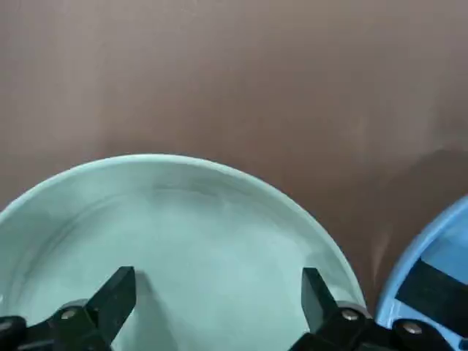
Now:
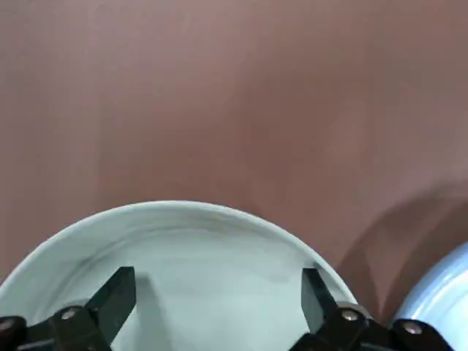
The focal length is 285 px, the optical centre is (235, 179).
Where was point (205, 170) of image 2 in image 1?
[177, 116]
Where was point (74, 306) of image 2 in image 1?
on the gripper
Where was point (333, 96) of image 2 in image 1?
[314, 32]
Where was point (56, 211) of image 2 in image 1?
[24, 164]
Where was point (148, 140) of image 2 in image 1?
[115, 84]
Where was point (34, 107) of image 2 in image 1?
out of view
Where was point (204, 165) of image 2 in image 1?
[176, 111]
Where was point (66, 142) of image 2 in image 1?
[28, 89]
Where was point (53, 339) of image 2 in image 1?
on the gripper
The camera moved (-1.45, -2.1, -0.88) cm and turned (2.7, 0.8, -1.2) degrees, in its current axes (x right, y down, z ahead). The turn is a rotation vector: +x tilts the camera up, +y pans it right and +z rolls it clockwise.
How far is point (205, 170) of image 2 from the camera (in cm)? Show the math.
In image 1: (177, 116)
Lens distortion: small
Corrected for the turn = (177, 116) rotated by (-2.7, -0.8, 1.2) degrees = (175, 129)
Parallax in y = 129 - 170 = -41 px
Pixels from centre = 129 - 179 = -50 px
Depth = (focal length * move down - pixels from centre * move ahead) / parallax = (285 * (-2.1) - (-50) * (-0.88)) / (-41) = (-598.5 - 44) / (-41) = -642.5 / (-41) = 15.7 cm
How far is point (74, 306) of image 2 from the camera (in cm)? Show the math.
In image 1: it moves with the camera, so can't triangulate
Estimated depth ≈ 10.1 cm
